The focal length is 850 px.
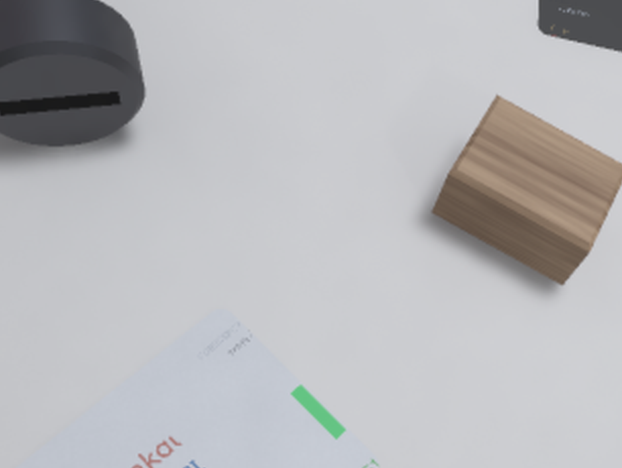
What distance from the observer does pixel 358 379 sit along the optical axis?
20.2 cm

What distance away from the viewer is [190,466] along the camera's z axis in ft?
0.618

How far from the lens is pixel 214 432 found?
0.192m

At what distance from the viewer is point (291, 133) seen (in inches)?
9.20

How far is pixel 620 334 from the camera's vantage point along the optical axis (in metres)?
0.214

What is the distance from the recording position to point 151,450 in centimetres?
18.9

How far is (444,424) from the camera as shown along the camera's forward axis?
0.198 m

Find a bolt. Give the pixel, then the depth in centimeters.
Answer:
(47, 43), 19.2 centimeters

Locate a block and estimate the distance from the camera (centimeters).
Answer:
(531, 190), 20.6 centimeters
